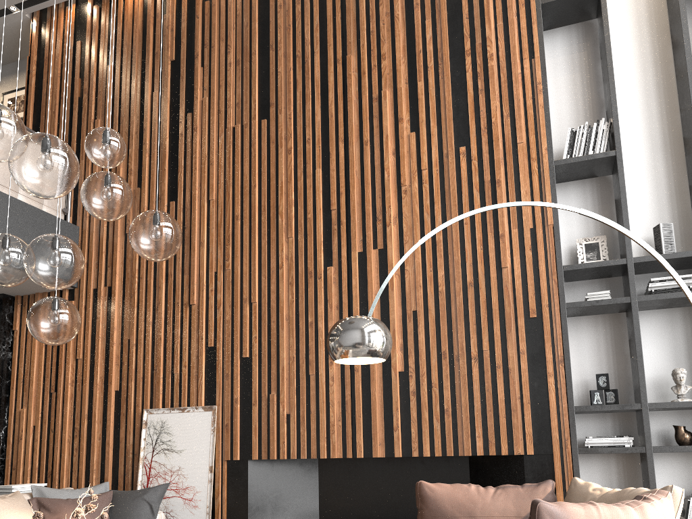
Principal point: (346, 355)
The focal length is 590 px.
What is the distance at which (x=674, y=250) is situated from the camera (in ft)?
13.7

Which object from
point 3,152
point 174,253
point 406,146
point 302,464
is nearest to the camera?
point 3,152

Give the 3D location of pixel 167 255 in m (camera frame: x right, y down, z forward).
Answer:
(-0.83, -0.46, 2.74)

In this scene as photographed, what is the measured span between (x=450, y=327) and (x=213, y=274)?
2116 millimetres

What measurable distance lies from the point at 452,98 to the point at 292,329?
2204 mm

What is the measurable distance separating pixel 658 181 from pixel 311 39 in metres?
3.10

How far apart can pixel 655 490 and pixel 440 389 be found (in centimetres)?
207

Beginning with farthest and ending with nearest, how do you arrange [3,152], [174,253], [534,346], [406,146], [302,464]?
[302,464] → [406,146] → [534,346] → [174,253] → [3,152]

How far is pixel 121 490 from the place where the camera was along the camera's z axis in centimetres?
470

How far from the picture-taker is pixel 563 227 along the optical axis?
4669mm

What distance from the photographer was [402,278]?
4550 millimetres

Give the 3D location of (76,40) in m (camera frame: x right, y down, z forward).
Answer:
(-2.79, -3.25, 6.10)

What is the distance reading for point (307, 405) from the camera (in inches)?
184

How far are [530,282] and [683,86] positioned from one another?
1870 mm

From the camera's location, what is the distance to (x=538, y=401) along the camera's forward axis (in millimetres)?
4090

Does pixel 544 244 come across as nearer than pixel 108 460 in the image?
Yes

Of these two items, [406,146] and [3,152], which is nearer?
[3,152]

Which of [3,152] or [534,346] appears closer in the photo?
[3,152]

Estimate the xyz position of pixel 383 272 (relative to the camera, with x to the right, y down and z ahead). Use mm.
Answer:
(292, -653, 4609)

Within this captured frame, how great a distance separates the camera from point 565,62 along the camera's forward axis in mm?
4847

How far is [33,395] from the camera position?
18.4ft

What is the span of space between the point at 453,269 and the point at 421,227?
0.44m

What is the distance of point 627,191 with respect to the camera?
455 centimetres
